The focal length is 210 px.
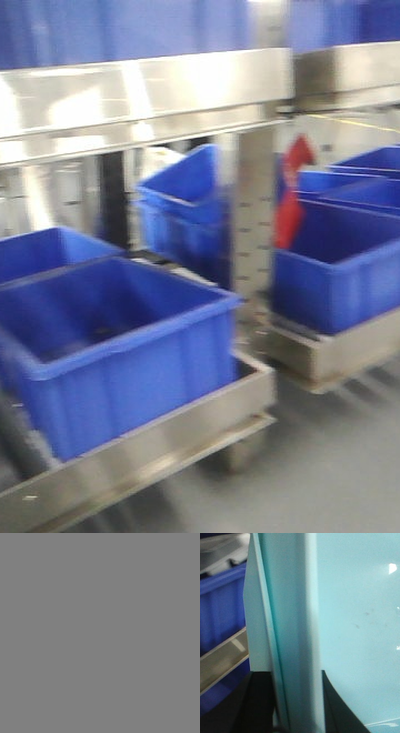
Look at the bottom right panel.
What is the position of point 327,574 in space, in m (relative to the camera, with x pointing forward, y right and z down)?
(0.172, 0.023, -0.048)

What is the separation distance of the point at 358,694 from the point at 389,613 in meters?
0.085

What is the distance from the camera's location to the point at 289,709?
99 mm

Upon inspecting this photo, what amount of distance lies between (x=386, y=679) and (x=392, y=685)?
0.034ft

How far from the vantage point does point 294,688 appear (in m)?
0.094

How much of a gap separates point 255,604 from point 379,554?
0.126m

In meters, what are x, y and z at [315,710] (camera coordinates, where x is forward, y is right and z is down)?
(0.086, 0.006, 0.031)

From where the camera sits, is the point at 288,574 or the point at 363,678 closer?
the point at 288,574

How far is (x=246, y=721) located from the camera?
7.8cm

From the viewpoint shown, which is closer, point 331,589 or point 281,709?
point 281,709

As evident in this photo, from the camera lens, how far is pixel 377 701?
0.215 meters

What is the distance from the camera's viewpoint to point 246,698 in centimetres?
8.5

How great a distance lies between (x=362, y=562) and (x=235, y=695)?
0.155m

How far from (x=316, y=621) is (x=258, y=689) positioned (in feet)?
0.136

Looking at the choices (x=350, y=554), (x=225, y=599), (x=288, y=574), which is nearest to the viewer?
(x=288, y=574)

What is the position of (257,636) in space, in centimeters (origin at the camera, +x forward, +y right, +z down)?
(14.0, -2.9, 0.2)

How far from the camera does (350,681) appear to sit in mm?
202

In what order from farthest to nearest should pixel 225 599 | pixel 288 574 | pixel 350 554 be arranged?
pixel 225 599
pixel 350 554
pixel 288 574

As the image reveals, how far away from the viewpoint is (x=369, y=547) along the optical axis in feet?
0.602

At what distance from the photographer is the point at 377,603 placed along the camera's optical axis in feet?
0.663

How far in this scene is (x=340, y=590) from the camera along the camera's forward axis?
0.591ft

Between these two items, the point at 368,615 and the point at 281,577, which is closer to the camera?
the point at 281,577

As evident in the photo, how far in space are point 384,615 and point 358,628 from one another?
0.032 meters
